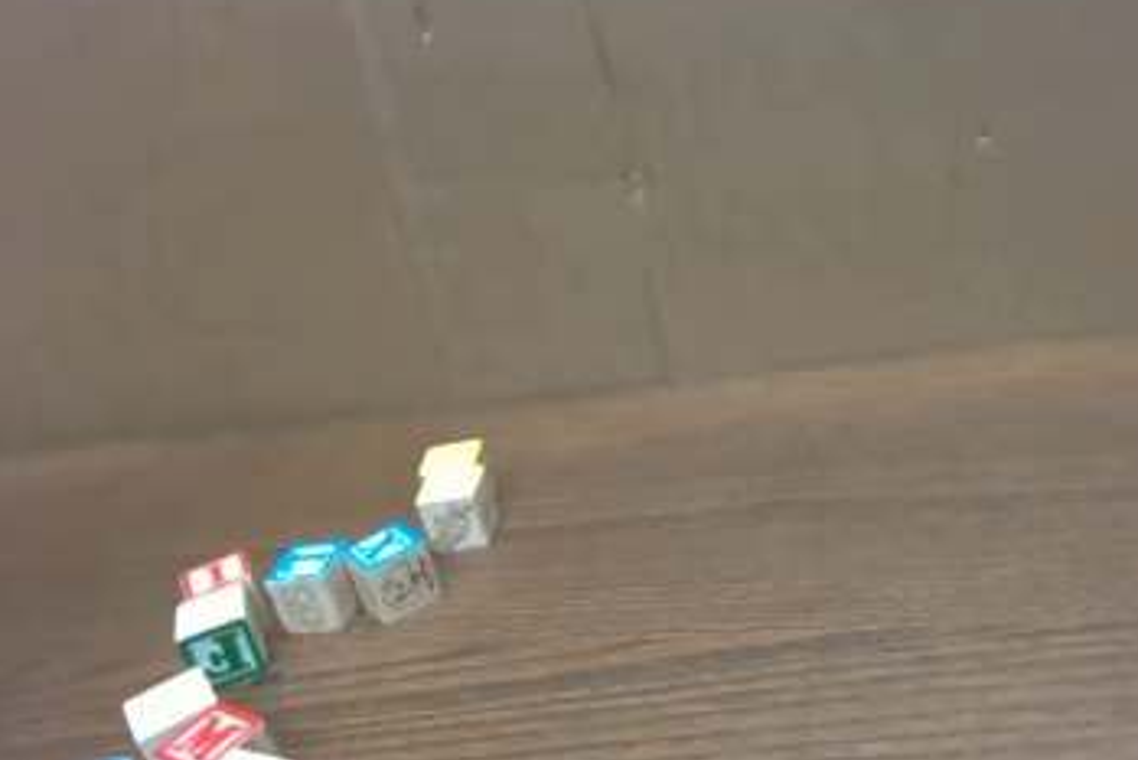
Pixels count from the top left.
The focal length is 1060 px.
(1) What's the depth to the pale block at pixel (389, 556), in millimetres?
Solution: 468 millimetres
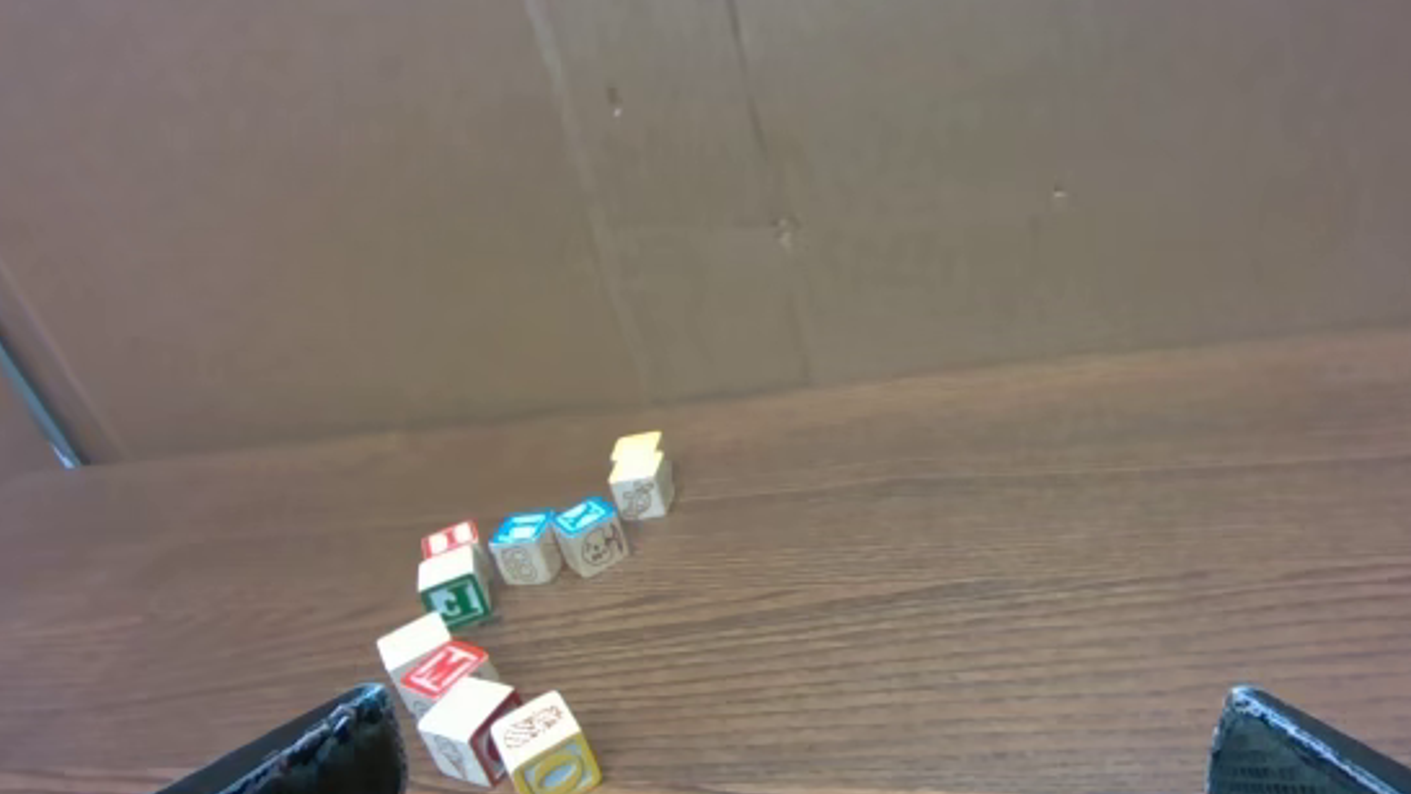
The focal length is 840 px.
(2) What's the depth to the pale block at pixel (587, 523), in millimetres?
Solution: 467 millimetres
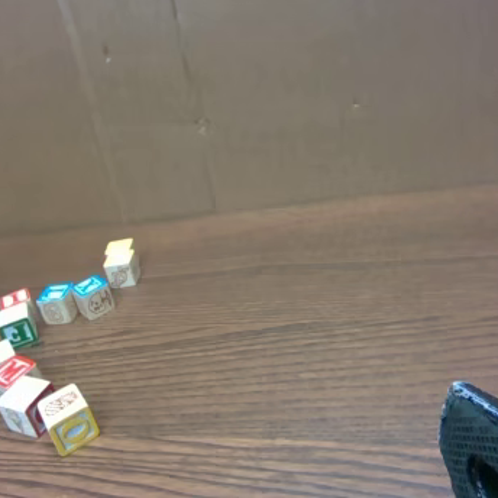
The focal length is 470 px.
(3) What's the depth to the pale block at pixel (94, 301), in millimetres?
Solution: 470 millimetres
